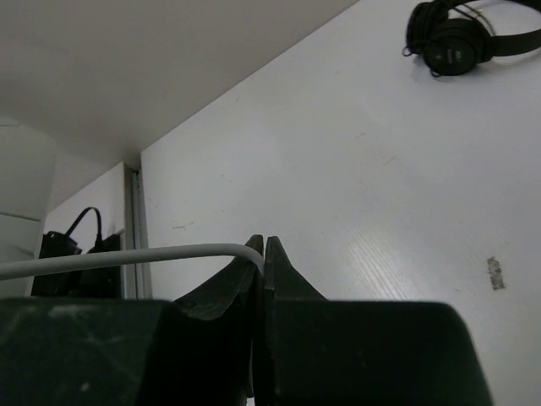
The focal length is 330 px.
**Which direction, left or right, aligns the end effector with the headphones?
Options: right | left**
right

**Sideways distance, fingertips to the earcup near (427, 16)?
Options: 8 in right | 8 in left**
8 in right

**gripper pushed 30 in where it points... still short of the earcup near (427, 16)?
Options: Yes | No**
No

